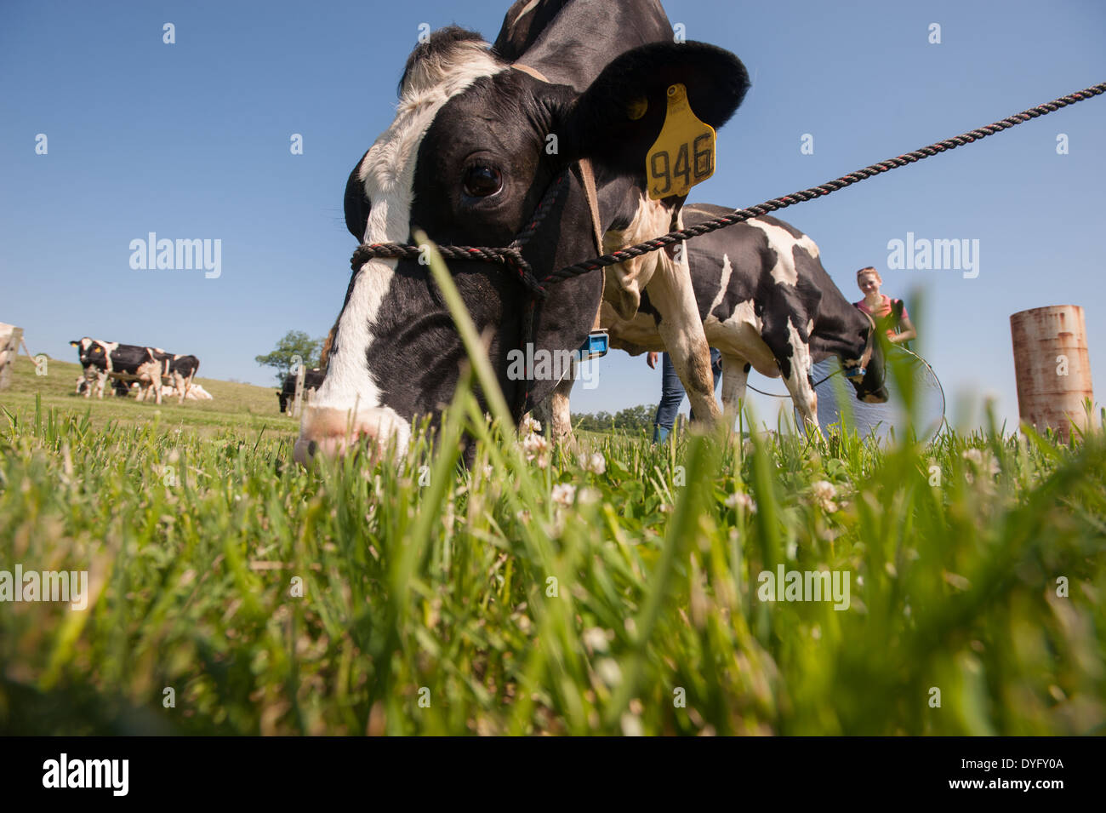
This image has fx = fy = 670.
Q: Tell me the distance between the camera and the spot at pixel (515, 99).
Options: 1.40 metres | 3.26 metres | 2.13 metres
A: 1.40 metres
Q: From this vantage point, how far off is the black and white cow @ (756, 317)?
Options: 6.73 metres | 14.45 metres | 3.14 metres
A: 3.14 metres
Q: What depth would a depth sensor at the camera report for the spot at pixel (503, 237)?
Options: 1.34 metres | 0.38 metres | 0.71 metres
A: 1.34 metres
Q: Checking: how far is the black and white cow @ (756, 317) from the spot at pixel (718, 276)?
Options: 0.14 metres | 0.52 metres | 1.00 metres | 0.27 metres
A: 0.27 metres
